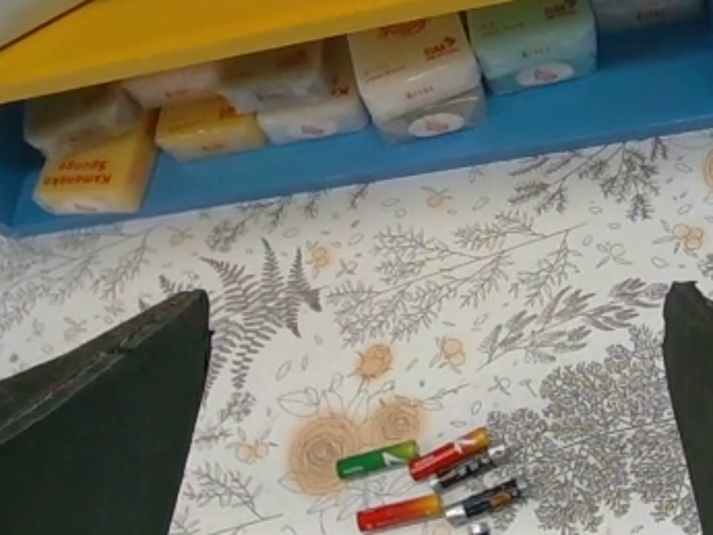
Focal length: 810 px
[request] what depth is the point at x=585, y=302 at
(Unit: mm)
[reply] 436
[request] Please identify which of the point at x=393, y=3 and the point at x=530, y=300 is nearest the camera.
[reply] point at x=393, y=3
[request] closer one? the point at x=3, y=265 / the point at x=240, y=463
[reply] point at x=240, y=463
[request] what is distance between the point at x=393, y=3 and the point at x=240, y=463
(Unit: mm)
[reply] 261
